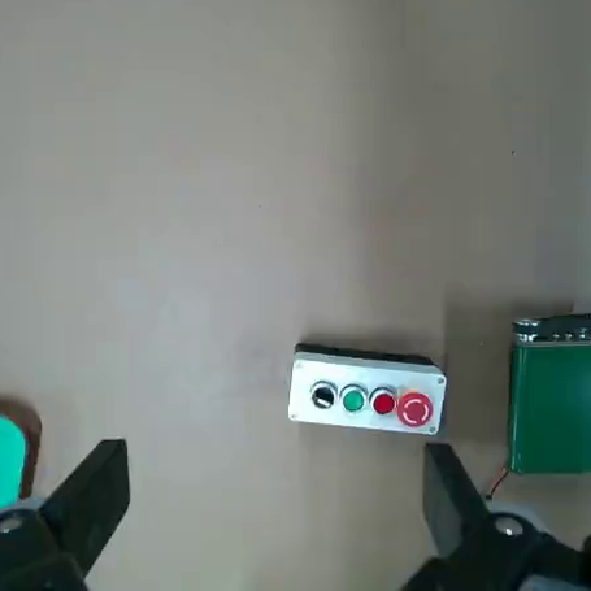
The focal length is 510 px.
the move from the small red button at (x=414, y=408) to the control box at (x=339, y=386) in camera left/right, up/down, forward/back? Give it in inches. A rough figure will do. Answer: Left by 3 inches, up by 1 inch, forward by 1 inch
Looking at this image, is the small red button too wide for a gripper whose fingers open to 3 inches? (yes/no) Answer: No
